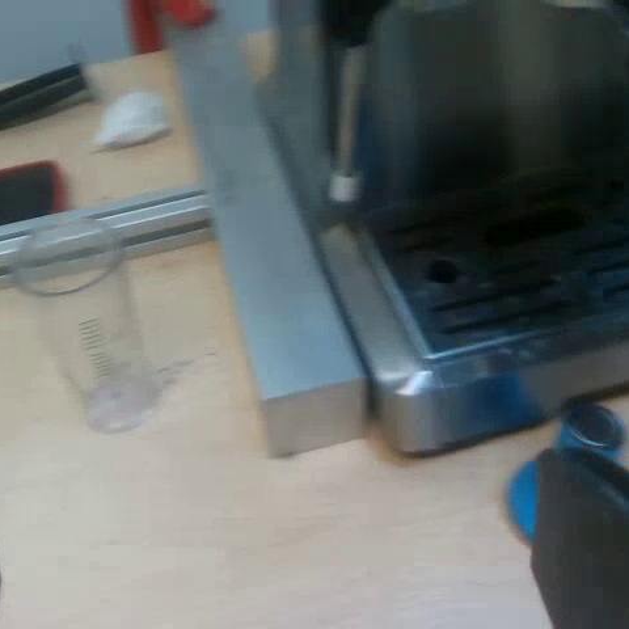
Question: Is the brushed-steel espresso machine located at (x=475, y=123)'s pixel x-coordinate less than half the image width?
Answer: no

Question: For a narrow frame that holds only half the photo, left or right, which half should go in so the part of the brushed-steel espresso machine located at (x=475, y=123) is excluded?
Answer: left

